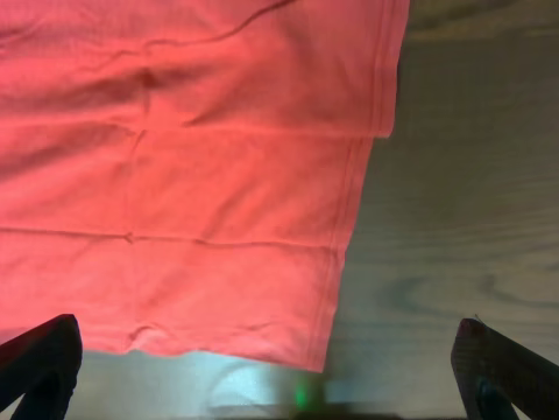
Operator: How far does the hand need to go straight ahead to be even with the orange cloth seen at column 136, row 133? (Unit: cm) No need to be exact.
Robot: I'd say 17 centimeters.
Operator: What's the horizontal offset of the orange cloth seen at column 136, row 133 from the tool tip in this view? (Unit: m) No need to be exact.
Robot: Approximately 0.09 meters left.
